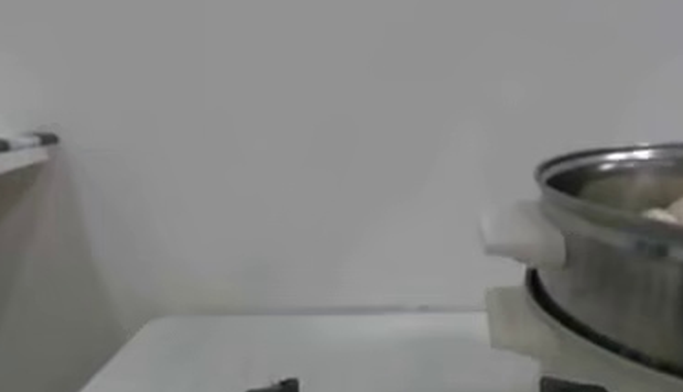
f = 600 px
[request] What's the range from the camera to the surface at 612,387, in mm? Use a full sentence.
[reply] Measured from the camera, the surface at 612,387 is 297 mm away.
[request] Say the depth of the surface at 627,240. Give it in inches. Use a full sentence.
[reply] The distance from the camera to the surface at 627,240 is 10.8 in.
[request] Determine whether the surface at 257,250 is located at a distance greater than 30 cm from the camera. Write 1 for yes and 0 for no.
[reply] 1
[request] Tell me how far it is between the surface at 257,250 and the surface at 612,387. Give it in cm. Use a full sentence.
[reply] The estimated distance from the surface at 612,387 to the surface at 257,250 is 48.4 cm.
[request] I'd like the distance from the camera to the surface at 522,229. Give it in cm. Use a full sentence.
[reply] The surface at 522,229 sits 33.8 cm from the camera.
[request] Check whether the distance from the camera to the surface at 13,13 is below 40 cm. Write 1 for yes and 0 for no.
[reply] 0
